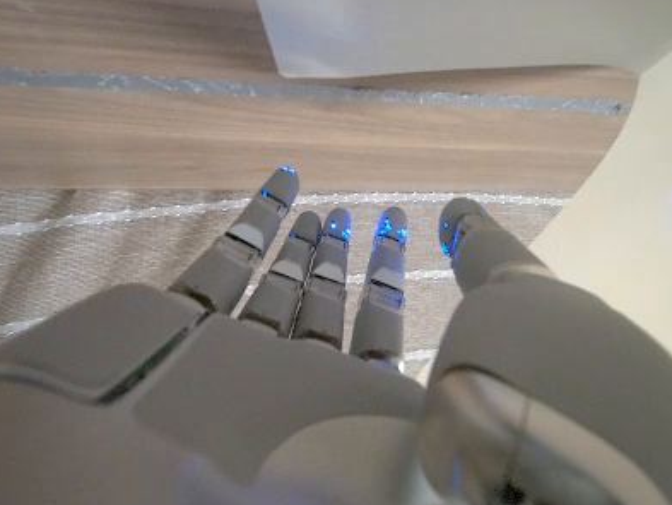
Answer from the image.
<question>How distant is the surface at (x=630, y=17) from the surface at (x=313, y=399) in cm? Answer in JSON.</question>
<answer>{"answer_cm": 25}</answer>
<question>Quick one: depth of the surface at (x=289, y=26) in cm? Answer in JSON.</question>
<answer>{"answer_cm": 20}</answer>
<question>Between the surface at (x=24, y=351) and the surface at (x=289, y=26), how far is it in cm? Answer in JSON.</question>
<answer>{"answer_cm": 18}</answer>
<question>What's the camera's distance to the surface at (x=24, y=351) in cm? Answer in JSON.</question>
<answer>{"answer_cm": 6}</answer>
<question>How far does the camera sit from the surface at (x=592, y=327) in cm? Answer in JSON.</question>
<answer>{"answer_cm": 6}</answer>
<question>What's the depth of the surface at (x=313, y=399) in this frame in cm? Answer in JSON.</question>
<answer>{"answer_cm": 6}</answer>
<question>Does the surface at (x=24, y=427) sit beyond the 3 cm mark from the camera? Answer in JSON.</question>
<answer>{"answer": true}</answer>
